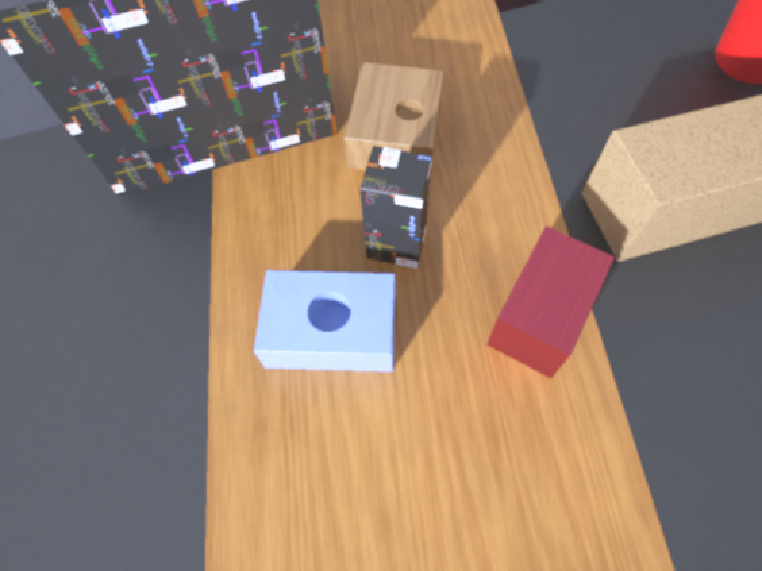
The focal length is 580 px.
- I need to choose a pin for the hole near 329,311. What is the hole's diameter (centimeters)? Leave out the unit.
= 2
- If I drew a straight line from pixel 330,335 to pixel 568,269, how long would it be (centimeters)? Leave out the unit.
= 13
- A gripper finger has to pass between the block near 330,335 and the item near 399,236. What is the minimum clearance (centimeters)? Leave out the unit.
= 2
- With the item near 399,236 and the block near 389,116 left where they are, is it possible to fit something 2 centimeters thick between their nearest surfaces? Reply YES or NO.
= YES
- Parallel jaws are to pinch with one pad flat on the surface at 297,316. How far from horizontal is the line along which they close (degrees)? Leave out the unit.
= 90
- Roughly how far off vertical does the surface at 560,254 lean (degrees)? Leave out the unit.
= 90
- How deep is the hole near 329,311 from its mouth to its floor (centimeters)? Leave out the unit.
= 2
